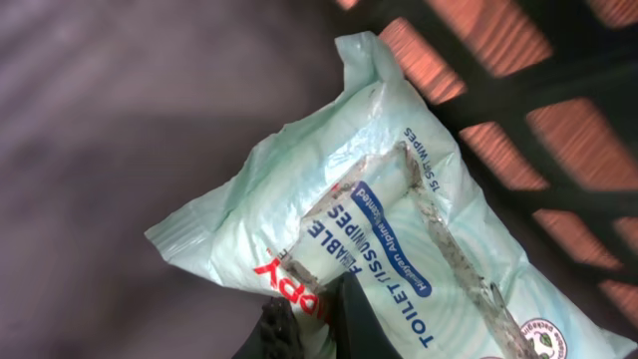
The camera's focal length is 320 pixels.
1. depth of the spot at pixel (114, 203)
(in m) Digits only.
0.101
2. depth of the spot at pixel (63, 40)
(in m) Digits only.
0.097
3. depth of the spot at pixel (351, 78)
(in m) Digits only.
0.107
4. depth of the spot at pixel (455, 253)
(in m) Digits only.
0.115
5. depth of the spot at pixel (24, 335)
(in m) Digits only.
0.096
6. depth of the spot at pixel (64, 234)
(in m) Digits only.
0.098
